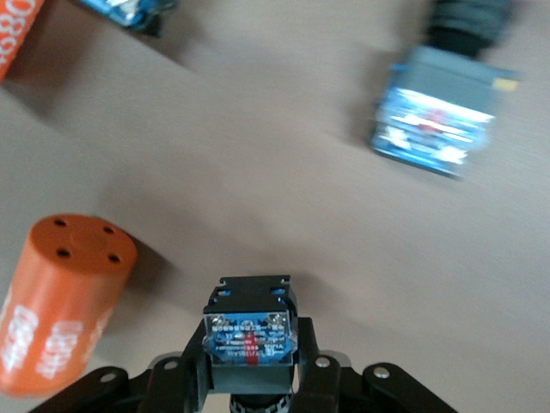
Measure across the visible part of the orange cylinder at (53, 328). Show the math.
Physical span ≈ 8.9 cm
Opposite edges: (31, 396), (92, 217)
Span in pixels = √((92 − 31)² + (396 − 217)²) = 189 px
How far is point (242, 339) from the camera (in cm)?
12.8
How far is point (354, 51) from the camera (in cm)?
13.8
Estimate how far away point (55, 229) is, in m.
0.15
